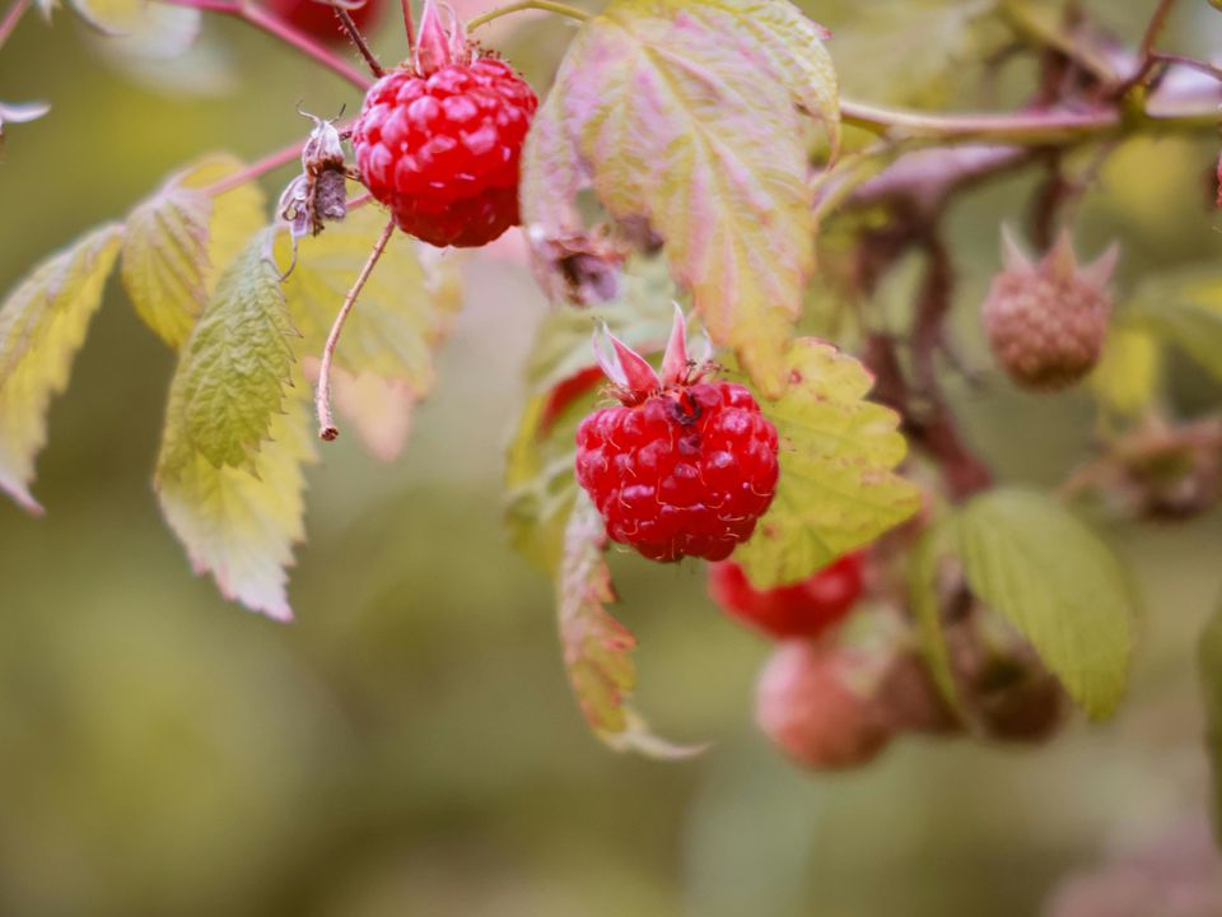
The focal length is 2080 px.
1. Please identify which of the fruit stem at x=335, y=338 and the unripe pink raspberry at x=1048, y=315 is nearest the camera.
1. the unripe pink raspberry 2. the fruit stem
2
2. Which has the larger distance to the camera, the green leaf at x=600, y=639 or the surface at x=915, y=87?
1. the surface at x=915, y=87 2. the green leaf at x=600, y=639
1
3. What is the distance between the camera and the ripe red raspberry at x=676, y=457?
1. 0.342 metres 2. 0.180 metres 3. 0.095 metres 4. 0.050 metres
2
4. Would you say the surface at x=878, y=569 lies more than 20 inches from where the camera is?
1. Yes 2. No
2
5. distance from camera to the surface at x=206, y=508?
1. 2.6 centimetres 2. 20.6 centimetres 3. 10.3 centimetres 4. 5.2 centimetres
2
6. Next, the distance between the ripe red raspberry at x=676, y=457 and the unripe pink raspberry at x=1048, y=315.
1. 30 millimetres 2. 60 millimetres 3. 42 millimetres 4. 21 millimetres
2
